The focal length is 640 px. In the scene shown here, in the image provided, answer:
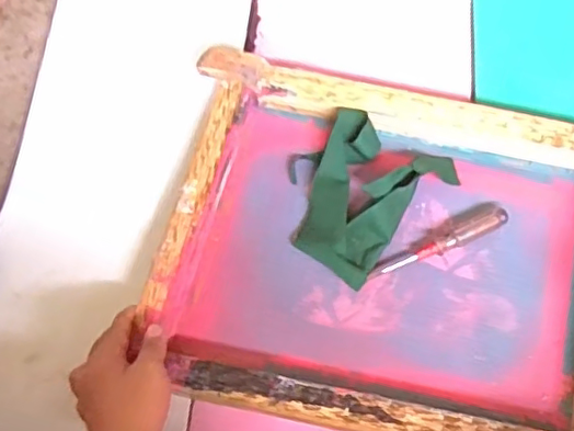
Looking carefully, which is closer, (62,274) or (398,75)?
(62,274)

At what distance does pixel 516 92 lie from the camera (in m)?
0.744

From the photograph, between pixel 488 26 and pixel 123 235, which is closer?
pixel 123 235

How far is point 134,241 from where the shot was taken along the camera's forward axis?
0.705 m

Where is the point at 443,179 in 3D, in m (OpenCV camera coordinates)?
(0.173, -0.039, 0.684)

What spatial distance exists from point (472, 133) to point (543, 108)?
4.39 inches

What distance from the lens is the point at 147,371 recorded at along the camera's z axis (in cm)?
54.6

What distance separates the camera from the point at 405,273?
2.148 feet

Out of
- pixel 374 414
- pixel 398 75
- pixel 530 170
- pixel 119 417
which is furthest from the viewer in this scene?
pixel 398 75

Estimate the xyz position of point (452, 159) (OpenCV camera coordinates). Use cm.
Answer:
(18.7, -6.1, 69.7)

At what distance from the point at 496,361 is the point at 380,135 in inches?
10.92

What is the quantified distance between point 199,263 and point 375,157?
8.77 inches

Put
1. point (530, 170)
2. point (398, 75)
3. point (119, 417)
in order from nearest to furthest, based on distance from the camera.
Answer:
point (119, 417) < point (530, 170) < point (398, 75)

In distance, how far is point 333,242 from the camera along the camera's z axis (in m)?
0.669

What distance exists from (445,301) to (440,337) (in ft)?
0.125

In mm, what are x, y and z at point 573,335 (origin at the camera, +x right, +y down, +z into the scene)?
(296, 123, 615)

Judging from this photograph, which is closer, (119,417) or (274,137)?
(119,417)

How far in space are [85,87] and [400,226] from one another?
388mm

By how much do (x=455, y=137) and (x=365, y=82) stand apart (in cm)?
12.2

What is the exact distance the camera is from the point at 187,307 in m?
0.663

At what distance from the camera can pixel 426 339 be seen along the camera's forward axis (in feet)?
2.055

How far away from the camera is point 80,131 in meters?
0.756

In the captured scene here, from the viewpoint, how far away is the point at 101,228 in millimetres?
716
